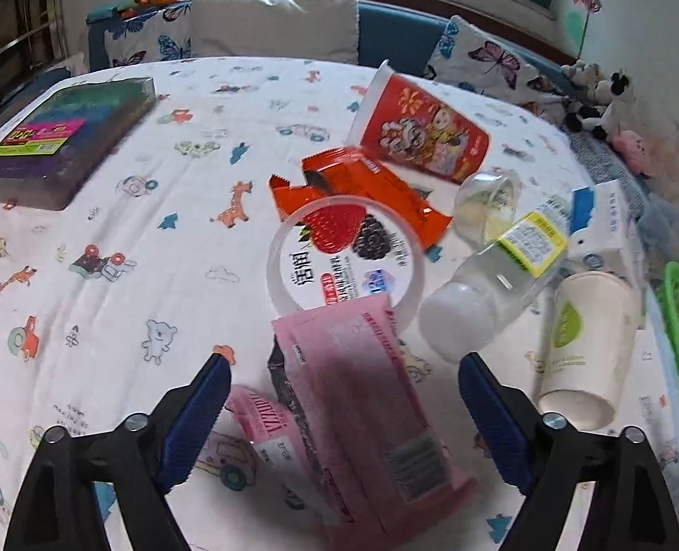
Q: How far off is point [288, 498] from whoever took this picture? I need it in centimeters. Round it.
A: 13 centimeters
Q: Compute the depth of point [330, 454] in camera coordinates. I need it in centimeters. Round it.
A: 12 centimeters
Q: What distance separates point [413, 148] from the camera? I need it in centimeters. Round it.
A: 25 centimeters
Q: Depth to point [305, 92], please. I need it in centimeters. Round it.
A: 36 centimeters
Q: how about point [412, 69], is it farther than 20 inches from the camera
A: yes
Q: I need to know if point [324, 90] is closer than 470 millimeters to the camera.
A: yes
